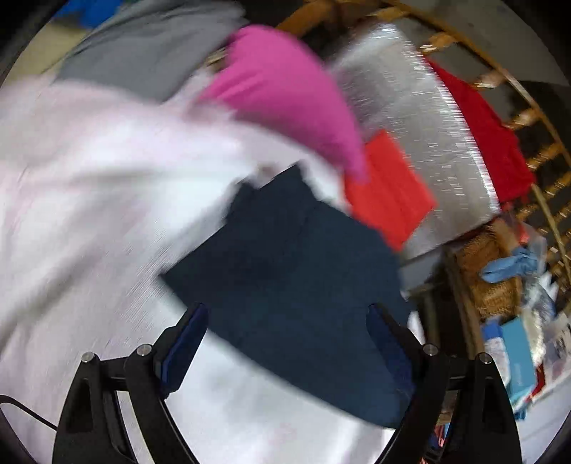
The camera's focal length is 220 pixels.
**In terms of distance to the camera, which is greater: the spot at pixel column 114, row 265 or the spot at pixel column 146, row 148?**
Farther: the spot at pixel column 146, row 148

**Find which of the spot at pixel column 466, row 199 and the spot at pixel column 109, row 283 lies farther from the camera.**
The spot at pixel column 466, row 199.

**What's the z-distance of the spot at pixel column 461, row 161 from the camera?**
About 25.0 inches from the camera.

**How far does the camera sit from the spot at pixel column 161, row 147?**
It's about 9.7 inches away.

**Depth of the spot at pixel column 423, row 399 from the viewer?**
That's 1.8 inches.

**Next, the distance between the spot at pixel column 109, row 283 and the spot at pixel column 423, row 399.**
Roughly 8.3 inches.

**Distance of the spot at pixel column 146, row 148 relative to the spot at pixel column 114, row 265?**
I'd say 6.6 inches.

